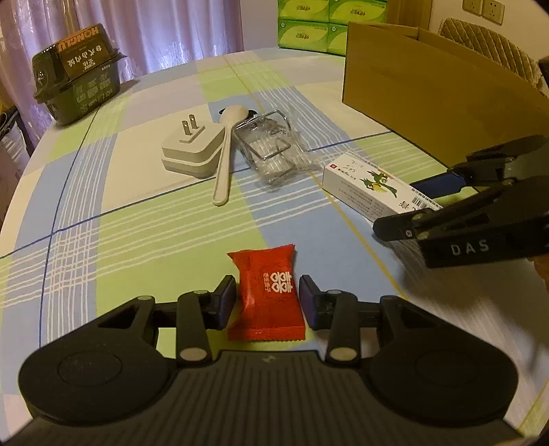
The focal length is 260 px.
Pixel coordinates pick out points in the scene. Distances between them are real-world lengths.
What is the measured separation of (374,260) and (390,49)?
0.787 feet

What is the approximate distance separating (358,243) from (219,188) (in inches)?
5.17

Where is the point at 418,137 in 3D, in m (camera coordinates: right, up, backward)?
(0.183, 0.101, -0.266)

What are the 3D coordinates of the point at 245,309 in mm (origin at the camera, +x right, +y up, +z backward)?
(-14, -52, -140)

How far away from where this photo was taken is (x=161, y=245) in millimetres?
199

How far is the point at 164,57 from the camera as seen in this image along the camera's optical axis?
1.124 m

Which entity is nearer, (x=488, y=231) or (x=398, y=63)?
(x=488, y=231)

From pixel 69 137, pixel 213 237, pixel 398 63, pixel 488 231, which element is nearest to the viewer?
pixel 488 231

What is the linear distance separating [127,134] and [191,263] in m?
0.250

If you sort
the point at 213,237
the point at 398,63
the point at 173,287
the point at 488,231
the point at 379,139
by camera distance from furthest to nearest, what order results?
the point at 379,139, the point at 398,63, the point at 213,237, the point at 173,287, the point at 488,231

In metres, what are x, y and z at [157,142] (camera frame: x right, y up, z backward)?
(-0.143, 0.098, -0.296)

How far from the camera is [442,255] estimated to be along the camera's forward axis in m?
0.105

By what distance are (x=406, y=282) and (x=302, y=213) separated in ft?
0.333

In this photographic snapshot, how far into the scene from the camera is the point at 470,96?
17.5 cm

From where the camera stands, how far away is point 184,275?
181 mm

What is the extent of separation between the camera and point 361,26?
236 mm

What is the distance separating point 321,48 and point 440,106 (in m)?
0.426

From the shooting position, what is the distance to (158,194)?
0.774 ft

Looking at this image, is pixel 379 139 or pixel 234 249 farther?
pixel 379 139

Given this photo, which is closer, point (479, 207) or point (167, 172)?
point (479, 207)

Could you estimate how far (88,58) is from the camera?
1.043ft

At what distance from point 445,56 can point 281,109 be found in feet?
0.742

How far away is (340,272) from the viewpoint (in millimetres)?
177
